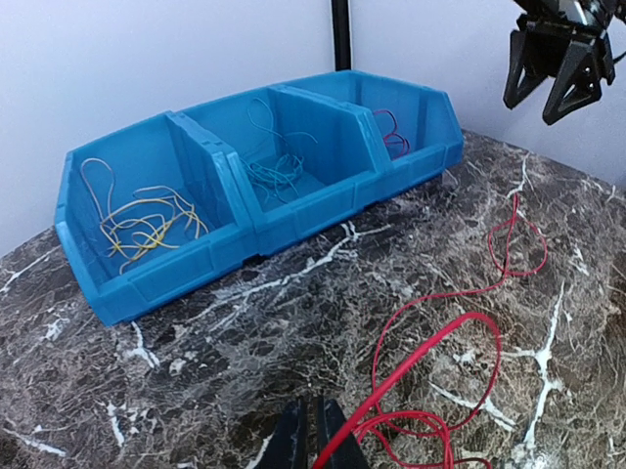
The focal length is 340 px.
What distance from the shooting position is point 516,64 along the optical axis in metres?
0.233

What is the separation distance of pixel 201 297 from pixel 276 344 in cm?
9.1

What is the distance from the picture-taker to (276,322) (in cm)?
26.8

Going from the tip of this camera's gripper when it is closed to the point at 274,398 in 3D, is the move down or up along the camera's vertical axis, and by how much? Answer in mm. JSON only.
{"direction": "down", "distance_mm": 59}

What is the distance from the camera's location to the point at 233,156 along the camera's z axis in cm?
27.3

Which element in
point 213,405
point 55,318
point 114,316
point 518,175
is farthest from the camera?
point 518,175

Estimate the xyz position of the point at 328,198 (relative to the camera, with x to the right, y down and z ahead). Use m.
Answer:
(0.022, -0.035, 0.314)

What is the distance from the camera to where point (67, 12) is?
0.337 meters

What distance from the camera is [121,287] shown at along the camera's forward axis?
9.16 inches

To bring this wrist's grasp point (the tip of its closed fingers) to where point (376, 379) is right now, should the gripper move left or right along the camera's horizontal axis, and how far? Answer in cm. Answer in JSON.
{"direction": "right", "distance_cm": 4.8}

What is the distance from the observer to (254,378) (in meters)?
0.229

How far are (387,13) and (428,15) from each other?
102 millimetres

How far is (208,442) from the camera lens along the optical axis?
0.622 feet

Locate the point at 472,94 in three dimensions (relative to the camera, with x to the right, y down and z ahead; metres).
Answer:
(0.345, -0.291, 0.588)

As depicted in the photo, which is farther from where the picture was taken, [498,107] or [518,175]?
[498,107]

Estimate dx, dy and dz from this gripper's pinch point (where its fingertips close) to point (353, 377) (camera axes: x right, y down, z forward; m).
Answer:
(0.032, 0.047, 0.131)

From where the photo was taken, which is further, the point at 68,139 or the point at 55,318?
the point at 68,139

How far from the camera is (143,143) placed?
39.2 cm

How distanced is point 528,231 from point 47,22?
71.0 centimetres

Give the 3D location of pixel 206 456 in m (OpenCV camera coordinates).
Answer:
(-0.064, 0.145, 0.181)

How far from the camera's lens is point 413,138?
0.460 meters

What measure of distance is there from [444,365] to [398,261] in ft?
0.384

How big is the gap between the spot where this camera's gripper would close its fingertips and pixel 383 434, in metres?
0.130

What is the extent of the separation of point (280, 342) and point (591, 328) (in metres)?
0.277

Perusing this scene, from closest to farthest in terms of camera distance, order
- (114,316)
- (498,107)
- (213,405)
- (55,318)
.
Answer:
(213,405)
(114,316)
(55,318)
(498,107)

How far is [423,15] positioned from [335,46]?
0.247m

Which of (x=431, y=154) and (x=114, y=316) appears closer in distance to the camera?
(x=114, y=316)
